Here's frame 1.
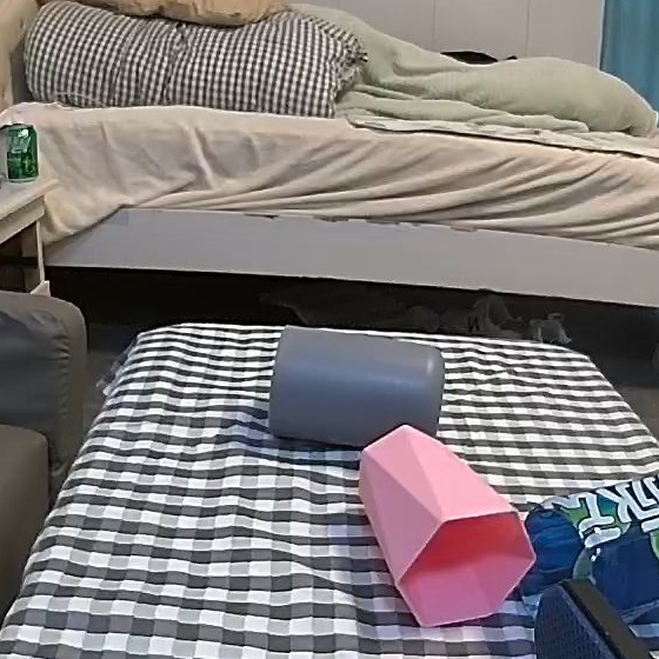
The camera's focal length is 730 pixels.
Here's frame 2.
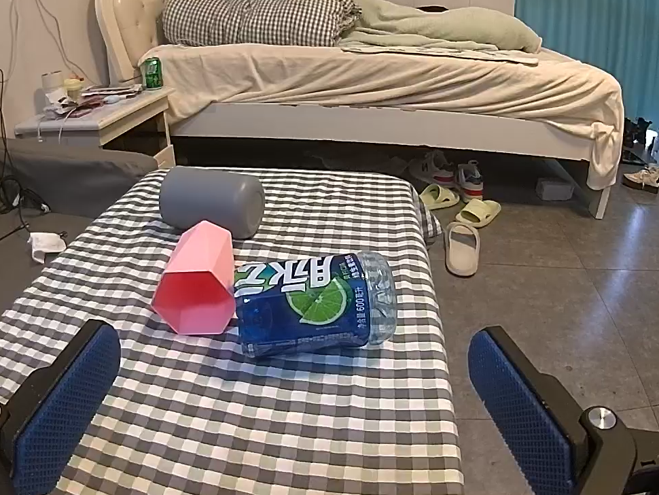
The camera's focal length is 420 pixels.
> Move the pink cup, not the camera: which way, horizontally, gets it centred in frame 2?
right
